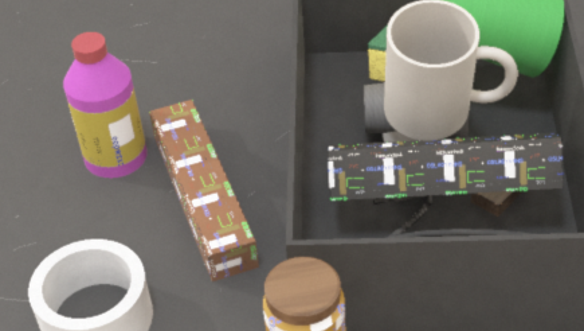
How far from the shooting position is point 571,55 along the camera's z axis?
3.316 feet

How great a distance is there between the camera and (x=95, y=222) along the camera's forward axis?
104.3 cm

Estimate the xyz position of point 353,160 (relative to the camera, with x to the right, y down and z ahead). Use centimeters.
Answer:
(5.3, -0.4, 95.4)

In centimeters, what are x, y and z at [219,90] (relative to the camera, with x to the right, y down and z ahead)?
(-7.6, -7.8, 116.8)

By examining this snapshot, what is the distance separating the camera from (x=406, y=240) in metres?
0.847

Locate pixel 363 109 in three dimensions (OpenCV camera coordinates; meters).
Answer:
(0.073, -0.057, 1.129)

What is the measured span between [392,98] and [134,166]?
27.7 cm

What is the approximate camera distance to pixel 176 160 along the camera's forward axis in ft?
3.422

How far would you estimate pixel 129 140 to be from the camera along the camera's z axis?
3.485ft

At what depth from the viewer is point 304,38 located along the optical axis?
1184 mm

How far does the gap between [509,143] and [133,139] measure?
1.181 ft

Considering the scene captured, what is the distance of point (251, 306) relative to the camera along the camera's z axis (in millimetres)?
962

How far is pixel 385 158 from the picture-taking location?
0.951 metres

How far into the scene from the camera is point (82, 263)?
966 mm
